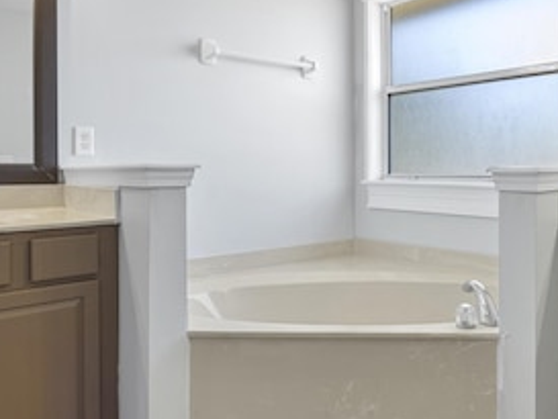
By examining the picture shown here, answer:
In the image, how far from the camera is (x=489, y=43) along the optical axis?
2.67m

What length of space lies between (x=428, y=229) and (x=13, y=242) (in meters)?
1.81

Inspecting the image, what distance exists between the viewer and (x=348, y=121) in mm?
3228

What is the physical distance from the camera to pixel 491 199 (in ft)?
8.27

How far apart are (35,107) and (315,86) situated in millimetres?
1361

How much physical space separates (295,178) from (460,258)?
0.94 metres

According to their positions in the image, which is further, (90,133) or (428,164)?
(428,164)

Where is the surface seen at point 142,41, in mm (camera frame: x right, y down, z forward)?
(-558, -719, 2538)

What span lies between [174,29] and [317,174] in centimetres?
104

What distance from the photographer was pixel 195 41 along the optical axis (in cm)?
268

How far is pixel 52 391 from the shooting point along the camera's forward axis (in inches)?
76.2

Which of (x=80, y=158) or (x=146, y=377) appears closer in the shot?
(x=146, y=377)

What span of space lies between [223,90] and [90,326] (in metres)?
1.27

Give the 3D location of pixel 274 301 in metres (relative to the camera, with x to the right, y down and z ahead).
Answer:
(0.00, 0.40, 2.65)

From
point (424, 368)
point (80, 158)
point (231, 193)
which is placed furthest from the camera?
point (231, 193)

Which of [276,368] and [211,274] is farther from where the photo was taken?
[211,274]

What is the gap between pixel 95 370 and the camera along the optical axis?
1.99 meters

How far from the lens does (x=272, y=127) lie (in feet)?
9.72

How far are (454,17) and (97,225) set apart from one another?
199 cm

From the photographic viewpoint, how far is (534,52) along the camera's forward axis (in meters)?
2.46

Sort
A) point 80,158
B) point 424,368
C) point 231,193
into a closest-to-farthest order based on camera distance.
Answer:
point 424,368 → point 80,158 → point 231,193

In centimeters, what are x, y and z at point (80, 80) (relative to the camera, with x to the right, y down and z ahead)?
(-75, -52, 241)

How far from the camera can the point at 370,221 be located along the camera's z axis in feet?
10.4
